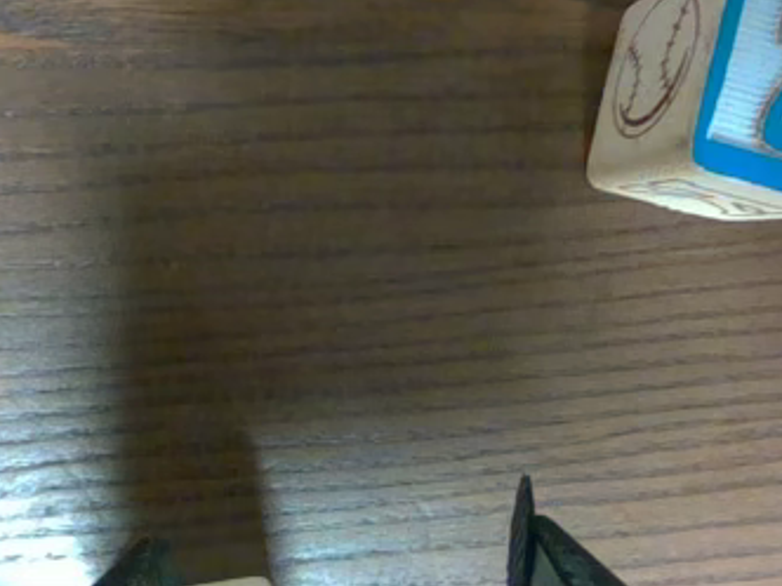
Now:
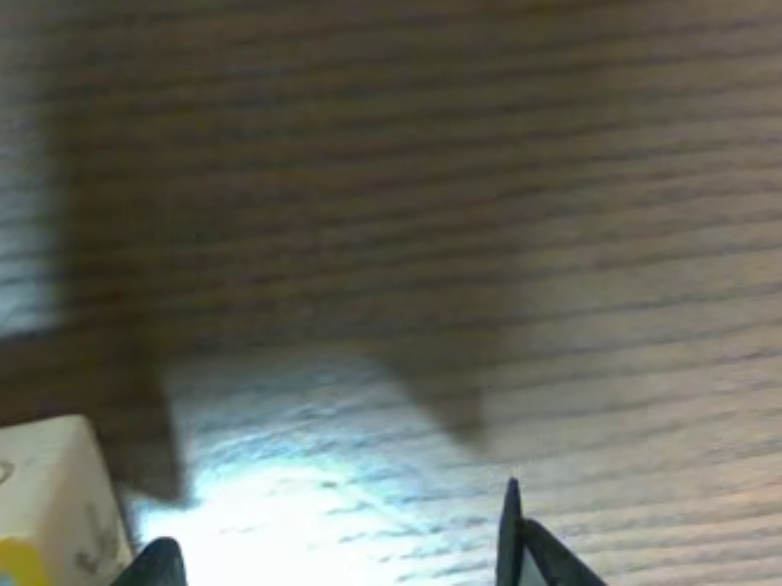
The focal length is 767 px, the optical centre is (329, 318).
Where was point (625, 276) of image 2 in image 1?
[710, 501]
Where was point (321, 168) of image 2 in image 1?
[473, 412]
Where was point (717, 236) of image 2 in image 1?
out of view
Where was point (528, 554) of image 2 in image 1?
on the gripper
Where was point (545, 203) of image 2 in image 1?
[646, 441]
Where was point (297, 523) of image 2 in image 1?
out of view
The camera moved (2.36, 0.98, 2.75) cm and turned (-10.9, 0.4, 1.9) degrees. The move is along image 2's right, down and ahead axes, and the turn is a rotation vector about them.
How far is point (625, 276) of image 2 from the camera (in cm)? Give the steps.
In image 1: (710, 501)
Lens distortion: small
With the camera's turn undone = (710, 501) rotated by (10.9, -0.4, -1.9) degrees = (697, 339)
Shift in x = 697 - 625 = 72 px
Pixels from centre = 697 - 329 = 368 px
Depth = (focal length * move right - pixels from centre * move ahead) / shift = (767 * 2.36 - 368 * 2.75) / 72 = (1810.12 - 1012) / 72 = 798.12 / 72 = 11.1 cm
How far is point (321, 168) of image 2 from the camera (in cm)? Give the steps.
In image 1: (473, 412)
Lens distortion: small
With the camera's turn undone = (473, 412) rotated by (10.9, -0.4, -1.9) degrees = (467, 261)
Shift in x = 467 - 321 = 146 px
Pixels from centre = 467 - 329 = 138 px
Depth = (focal length * move right - pixels from centre * move ahead) / shift = (767 * 2.36 - 138 * 2.75) / 146 = (1810.12 - 379.5) / 146 = 1430.62 / 146 = 9.8 cm
